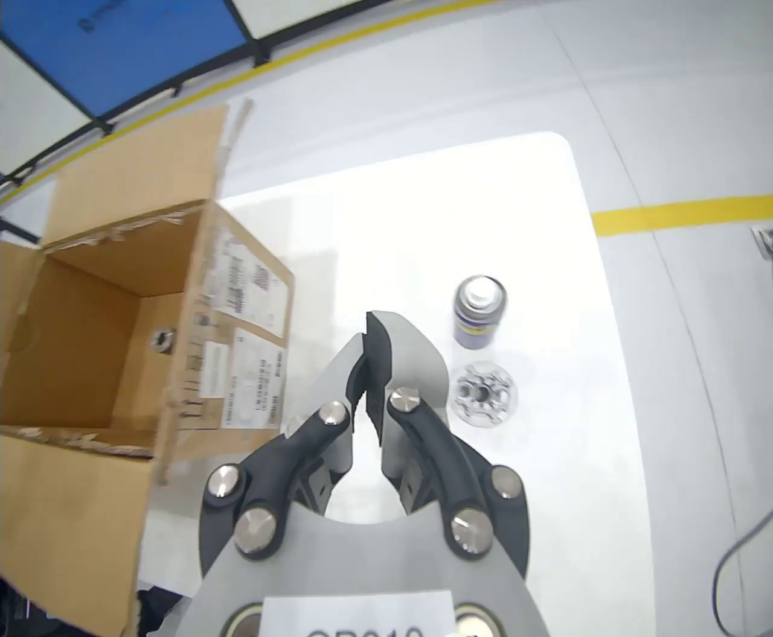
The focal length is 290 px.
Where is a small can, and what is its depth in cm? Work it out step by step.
Location: (481, 297)
Edge pixels: (454, 312), (503, 312)
Span in the image = 503 - 454 = 49 px
Physical span ≈ 4.1 cm
Depth = focal length * physical span / span in the image = 290 * 4.1 / 49 = 24.3 cm
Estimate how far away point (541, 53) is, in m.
1.286
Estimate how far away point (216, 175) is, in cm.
28.2
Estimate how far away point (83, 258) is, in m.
0.367
